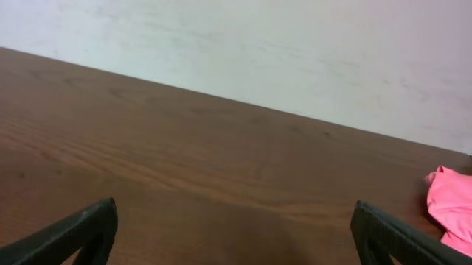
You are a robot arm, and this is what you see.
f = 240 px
Q1. fingertips to the pink garment at x=450, y=205, forward component along the approach axis only? No need to be exact.
A1. about 21 centimetres

Q2. which way to nudge the arm for the pink garment at x=450, y=205, left or right
A2. right

